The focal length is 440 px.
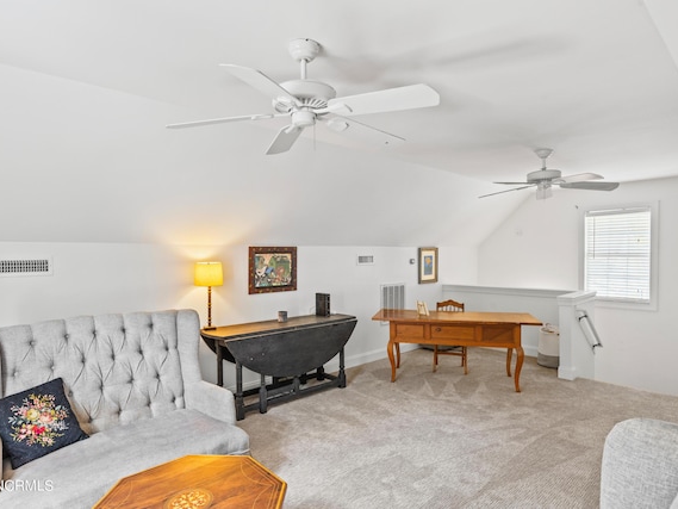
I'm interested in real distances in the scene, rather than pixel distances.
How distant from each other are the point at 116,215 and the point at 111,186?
272mm

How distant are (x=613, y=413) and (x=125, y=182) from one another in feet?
14.0

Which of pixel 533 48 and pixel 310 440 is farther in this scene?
pixel 310 440

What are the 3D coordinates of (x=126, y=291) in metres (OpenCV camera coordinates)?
(-1.70, 0.30, 3.47)

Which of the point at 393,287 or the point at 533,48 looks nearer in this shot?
the point at 533,48

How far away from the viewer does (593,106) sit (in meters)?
2.86

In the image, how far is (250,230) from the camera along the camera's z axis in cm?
412

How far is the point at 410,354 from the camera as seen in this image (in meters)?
5.79

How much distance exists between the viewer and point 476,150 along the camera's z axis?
4.07 m

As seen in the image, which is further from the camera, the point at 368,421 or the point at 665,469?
the point at 368,421

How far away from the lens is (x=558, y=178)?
3844mm

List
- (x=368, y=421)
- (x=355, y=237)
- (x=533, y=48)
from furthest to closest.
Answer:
1. (x=355, y=237)
2. (x=368, y=421)
3. (x=533, y=48)

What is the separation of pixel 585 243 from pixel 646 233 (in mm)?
725

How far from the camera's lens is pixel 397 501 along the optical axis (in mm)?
2418

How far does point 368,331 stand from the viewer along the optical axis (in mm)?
5484

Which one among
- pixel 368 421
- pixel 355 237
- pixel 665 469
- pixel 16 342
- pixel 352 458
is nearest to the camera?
pixel 665 469

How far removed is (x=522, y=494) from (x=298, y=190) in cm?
285

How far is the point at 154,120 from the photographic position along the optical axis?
9.01ft

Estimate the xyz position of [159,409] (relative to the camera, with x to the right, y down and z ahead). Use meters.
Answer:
(-1.14, 0.98, 2.75)

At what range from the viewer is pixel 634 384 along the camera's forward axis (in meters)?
5.84

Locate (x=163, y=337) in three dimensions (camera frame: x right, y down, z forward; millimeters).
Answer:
(-1186, 564, 2933)

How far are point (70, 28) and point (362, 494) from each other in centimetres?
269

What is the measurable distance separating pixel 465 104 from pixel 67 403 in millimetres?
2921
